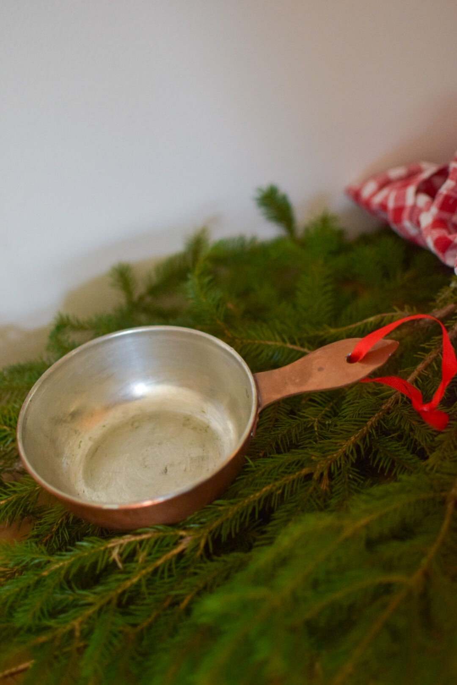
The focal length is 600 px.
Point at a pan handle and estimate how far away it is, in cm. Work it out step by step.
Pixel: (321, 371)
Edge pixels: (258, 391), (397, 346)
Size in pixels = √((397 − 258)² + (391 − 346)²) = 146 px
True size ≈ 7.7 cm
Depth = focal length × true size ÷ size in pixels = 600 × 7.7 ÷ 146 = 31.6 cm
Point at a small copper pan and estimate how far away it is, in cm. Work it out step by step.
Pixel: (160, 419)
Edge pixels: (23, 460), (395, 348)
Size in pixels = √((395 − 23)² + (460 − 348)²) = 388 px
True size ≈ 23.0 cm
Depth = focal length × true size ÷ size in pixels = 600 × 23.0 ÷ 388 = 35.6 cm
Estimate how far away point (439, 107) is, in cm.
42.1
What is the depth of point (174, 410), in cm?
38.1
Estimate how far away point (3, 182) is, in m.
0.36
